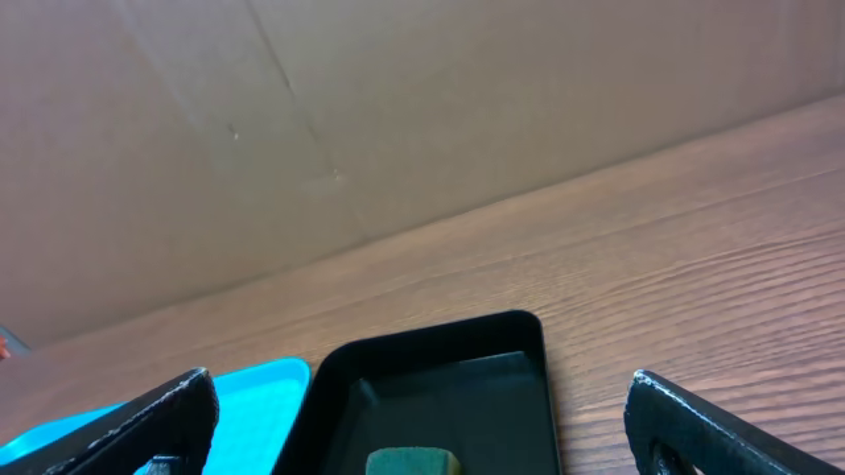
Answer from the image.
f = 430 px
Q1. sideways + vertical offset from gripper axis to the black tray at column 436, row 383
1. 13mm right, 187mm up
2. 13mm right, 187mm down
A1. 2

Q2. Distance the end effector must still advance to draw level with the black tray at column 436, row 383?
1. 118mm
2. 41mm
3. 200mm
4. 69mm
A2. 3

